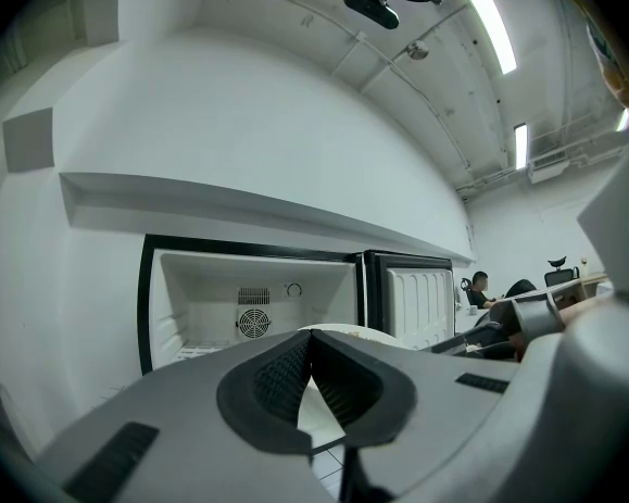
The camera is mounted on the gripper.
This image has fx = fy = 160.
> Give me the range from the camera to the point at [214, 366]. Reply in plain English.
The point at [214, 366] lies at roughly 5.7cm from the camera.
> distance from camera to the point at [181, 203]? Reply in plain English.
From the lens, the point at [181, 203] is about 48.8cm away.
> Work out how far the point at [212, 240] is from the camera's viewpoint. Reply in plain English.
Looking through the camera, the point at [212, 240] is about 23.0cm away.
